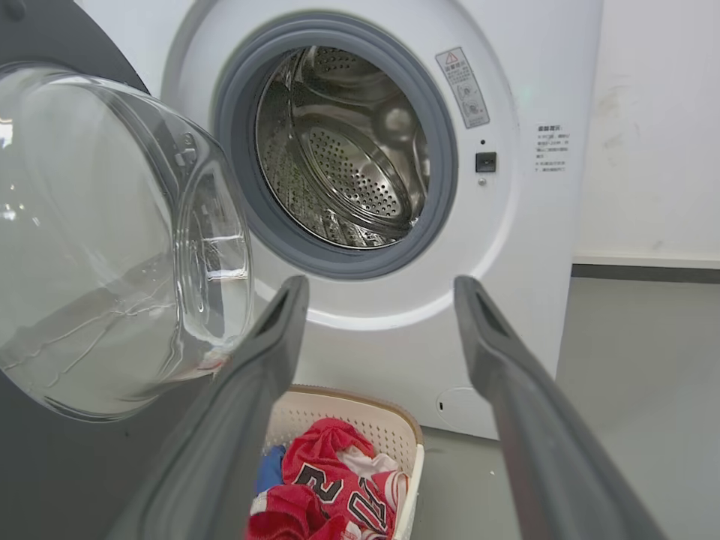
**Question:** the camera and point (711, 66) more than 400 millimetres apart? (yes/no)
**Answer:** Yes

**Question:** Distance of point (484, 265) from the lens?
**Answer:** 459 millimetres or so.

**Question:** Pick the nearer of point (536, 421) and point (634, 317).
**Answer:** Point (536, 421) is the nearer one.

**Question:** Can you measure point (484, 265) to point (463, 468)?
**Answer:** 364 millimetres

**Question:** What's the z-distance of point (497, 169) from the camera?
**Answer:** Maybe 406 millimetres.

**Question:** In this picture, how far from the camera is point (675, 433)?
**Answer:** Roughly 583 millimetres from the viewpoint.

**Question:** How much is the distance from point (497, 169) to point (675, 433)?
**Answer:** Straight line: 566 millimetres.

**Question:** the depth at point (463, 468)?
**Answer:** Depth: 603 millimetres.

